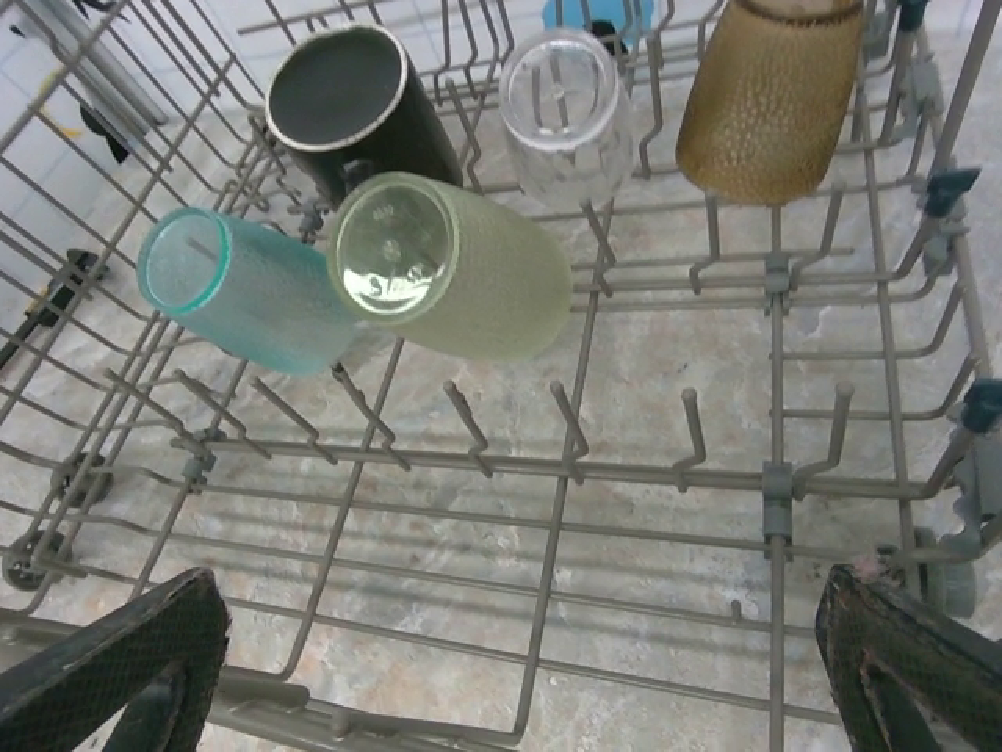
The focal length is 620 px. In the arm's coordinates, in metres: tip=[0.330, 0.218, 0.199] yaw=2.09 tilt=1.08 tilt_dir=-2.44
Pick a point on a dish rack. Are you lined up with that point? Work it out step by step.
Dish rack: at (575, 541)
Spot straight below the gripper: (666, 715)
Offset right in the picture ≈ -0.033 m
Offset up in the picture ≈ 0.074 m
Picture right, in the arm's axes = (cos(yaw), sin(yaw)) = (cos(2.09), sin(2.09)) = (-0.496, 0.868)
Picture up, in the arm's axes = (-sin(yaw), cos(yaw)) = (-0.868, -0.496)
Move = offset right × picture right + offset up × picture up = -0.033 × (-0.496, 0.868) + 0.074 × (-0.868, -0.496) = (-0.048, -0.065) m
Goal = tip + move = (0.330, 0.218) + (-0.048, -0.065) = (0.282, 0.153) m
Distance to move = √((-0.048)² + (-0.065)²) = 0.081 m
Lined up (within 0.02 m)? 0.081 ≥ 0.02, so no
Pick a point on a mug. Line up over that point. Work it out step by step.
Mug: at (349, 108)
Spot straight below the gripper: (666, 715)
Offset right in the picture ≈ -0.104 m
Offset up in the picture ≈ 0.256 m
Picture right, in the arm's axes = (cos(yaw), sin(yaw)) = (cos(2.09), sin(2.09)) = (-0.496, 0.868)
Picture up, in the arm's axes = (-sin(yaw), cos(yaw)) = (-0.868, -0.496)
Move = offset right × picture right + offset up × picture up = -0.104 × (-0.496, 0.868) + 0.256 × (-0.868, -0.496) = (-0.171, -0.217) m
Goal = tip + move = (0.330, 0.218) + (-0.171, -0.217) = (0.159, 0.001) m
Distance to move = √((-0.171)² + (-0.217)²) = 0.276 m
Lined up before the move (within 0.02 m)? 0.276 ≥ 0.02, so no
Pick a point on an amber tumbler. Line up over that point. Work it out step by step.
Amber tumbler: at (771, 93)
Spot straight below the gripper: (666, 715)
Offset right in the picture ≈ 0.086 m
Offset up in the picture ≈ 0.212 m
Picture right, in the arm's axes = (cos(yaw), sin(yaw)) = (cos(2.09), sin(2.09)) = (-0.496, 0.868)
Picture up, in the arm's axes = (-sin(yaw), cos(yaw)) = (-0.868, -0.496)
Move = offset right × picture right + offset up × picture up = 0.086 × (-0.496, 0.868) + 0.212 × (-0.868, -0.496) = (-0.227, -0.031) m
Goal = tip + move = (0.330, 0.218) + (-0.227, -0.031) = (0.103, 0.187) m
Distance to move = √((-0.227)² + (-0.031)²) = 0.229 m
Lined up before the move (within 0.02 m)? 0.229 ≥ 0.02, so no
